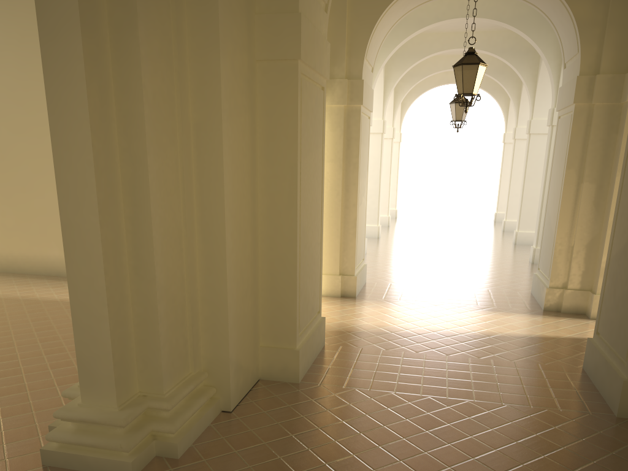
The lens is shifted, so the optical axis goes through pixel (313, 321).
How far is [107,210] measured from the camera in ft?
14.0

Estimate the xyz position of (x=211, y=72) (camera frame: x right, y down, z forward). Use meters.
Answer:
(-0.91, -2.22, 4.78)

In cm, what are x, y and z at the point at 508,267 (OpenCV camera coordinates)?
(508, -140, 1407)

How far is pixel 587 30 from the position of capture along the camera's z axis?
28.4 feet

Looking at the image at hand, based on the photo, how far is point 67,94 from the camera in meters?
3.97

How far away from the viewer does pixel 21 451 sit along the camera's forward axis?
192 inches

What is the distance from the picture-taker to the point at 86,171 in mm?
4102

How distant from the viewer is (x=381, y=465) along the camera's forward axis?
4.74 m

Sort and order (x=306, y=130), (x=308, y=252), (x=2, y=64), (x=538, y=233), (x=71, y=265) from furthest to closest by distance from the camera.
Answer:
1. (x=538, y=233)
2. (x=2, y=64)
3. (x=308, y=252)
4. (x=306, y=130)
5. (x=71, y=265)

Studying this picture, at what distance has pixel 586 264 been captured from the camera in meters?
9.52

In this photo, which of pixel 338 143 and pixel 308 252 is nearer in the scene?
pixel 308 252

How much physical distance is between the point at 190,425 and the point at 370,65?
27.3 ft

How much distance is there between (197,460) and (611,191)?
8054 mm

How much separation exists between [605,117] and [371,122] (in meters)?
7.16

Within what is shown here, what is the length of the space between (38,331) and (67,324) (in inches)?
18.9

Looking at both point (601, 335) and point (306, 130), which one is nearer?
point (306, 130)

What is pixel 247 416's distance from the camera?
5628mm

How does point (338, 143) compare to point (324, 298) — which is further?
point (324, 298)

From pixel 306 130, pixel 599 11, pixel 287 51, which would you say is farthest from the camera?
pixel 599 11

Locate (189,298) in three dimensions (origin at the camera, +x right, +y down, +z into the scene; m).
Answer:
(-1.21, -0.22, 5.22)

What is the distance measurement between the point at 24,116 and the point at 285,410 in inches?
377

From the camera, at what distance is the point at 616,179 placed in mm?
8791

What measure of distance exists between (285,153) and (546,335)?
5.19m
